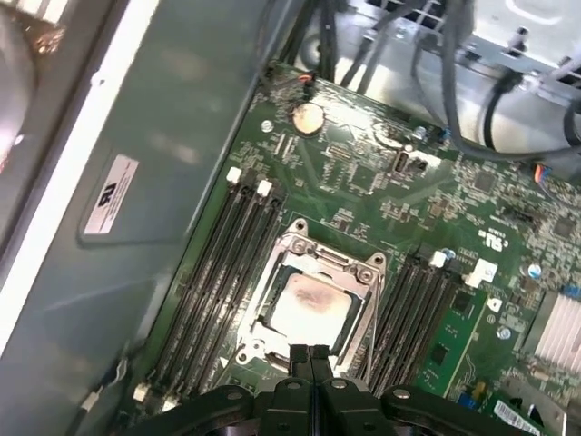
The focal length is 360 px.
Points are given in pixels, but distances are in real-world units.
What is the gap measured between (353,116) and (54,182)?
0.189m

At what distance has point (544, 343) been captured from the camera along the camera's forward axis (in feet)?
0.726

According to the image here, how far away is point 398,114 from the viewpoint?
23.3 centimetres

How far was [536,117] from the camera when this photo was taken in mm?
248

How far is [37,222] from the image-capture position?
9.0 cm

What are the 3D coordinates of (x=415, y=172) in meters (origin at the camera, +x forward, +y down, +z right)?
(0.235, -0.033, 0.083)

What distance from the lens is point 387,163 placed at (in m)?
0.236

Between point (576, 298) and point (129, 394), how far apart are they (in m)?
0.297

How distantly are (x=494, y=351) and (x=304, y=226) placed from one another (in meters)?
0.147

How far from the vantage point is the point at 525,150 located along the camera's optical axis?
247 millimetres

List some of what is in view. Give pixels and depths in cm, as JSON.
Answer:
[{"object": "silvery cpu cover", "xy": [315, 258], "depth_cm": 23.1}]

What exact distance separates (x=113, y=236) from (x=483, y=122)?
0.791ft

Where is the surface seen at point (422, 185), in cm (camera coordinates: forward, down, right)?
(23.5, -2.4, 8.8)

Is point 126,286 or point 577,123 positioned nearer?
point 126,286

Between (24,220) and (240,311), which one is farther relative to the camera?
(240,311)

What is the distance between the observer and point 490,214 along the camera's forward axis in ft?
0.765

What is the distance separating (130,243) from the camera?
160 mm

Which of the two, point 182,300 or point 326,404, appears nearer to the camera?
point 326,404
